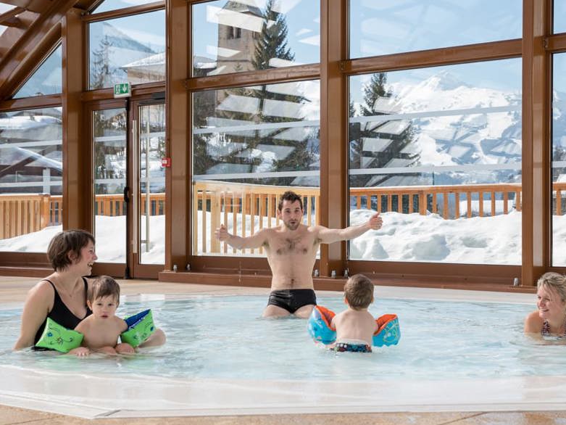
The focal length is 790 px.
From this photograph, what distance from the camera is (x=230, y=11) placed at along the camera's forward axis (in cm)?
930

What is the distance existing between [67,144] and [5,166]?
1.57 metres

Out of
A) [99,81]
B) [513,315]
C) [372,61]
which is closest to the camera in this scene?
[513,315]

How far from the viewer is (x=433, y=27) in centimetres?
793

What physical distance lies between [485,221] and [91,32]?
19.3ft

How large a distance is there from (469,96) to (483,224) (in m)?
1.24

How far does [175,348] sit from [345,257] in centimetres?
444

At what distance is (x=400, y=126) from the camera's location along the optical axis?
26.4ft

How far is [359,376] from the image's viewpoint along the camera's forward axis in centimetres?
315

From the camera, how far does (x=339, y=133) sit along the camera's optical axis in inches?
324

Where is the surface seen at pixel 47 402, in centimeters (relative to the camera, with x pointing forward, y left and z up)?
(240, 71, -57)

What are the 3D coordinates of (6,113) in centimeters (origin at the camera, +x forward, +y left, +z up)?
(1127, 392, 140)

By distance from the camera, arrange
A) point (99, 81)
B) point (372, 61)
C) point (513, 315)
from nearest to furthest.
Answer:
point (513, 315), point (372, 61), point (99, 81)

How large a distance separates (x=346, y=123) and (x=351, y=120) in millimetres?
67

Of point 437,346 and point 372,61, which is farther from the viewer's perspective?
point 372,61

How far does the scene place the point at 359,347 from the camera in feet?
12.6

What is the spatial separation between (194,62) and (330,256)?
3.04 meters

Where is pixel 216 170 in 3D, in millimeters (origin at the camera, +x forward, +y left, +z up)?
(9311, 782, 489)

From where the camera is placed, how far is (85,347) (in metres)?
3.72

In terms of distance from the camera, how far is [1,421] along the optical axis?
7.13ft

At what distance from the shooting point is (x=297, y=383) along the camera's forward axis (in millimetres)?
2675

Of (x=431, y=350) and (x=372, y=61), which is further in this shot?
(x=372, y=61)

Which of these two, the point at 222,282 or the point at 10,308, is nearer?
the point at 10,308
